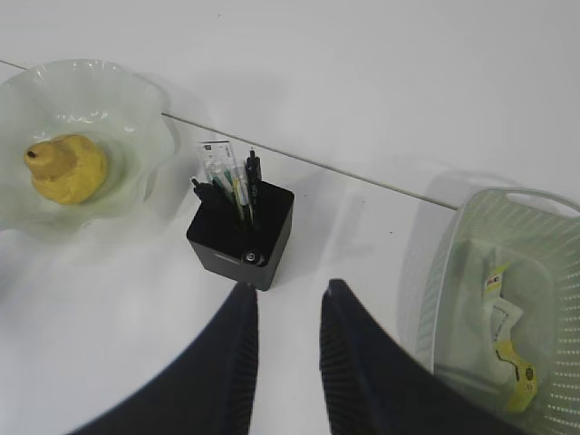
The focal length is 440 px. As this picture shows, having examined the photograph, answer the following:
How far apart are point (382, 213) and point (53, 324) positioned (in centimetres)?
36.0

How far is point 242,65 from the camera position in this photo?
0.575 metres

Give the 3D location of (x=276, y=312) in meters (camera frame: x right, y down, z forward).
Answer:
(-0.015, 0.115, 0.454)

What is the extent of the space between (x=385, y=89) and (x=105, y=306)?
1.344 feet

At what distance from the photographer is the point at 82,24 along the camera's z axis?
1.961ft

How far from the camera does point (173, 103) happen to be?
552 millimetres

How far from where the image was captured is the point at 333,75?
1.873 ft

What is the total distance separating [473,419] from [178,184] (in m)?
0.475

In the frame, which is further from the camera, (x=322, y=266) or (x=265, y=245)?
(x=322, y=266)

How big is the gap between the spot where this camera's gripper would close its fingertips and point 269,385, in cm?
34.2

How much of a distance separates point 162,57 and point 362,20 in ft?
0.886

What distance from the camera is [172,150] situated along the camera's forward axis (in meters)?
0.475

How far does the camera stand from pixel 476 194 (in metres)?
0.407

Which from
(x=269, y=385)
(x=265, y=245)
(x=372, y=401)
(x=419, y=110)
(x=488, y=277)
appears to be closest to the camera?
(x=372, y=401)

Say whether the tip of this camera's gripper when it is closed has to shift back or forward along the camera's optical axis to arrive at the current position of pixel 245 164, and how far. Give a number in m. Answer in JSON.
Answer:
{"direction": "forward", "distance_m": 0.261}

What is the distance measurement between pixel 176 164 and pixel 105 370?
0.745ft

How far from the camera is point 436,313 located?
1.196 ft

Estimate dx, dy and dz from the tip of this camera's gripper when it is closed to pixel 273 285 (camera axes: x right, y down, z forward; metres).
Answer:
(-0.018, 0.064, 0.343)

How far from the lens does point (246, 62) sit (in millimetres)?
577

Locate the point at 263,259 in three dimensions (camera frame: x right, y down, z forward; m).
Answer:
(-0.023, 0.050, 0.369)

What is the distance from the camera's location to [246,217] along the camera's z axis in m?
0.428

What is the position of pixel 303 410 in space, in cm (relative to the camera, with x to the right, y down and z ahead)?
(1.1, 19.7, 41.9)

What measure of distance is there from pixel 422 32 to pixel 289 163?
0.873 feet

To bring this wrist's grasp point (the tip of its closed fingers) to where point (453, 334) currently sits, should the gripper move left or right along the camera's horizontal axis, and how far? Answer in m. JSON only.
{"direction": "right", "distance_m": 0.162}

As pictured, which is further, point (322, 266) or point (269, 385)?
point (322, 266)

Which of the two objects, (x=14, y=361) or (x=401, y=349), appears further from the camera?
(x=14, y=361)

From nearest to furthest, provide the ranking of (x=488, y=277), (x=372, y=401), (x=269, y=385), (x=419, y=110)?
1. (x=372, y=401)
2. (x=269, y=385)
3. (x=488, y=277)
4. (x=419, y=110)
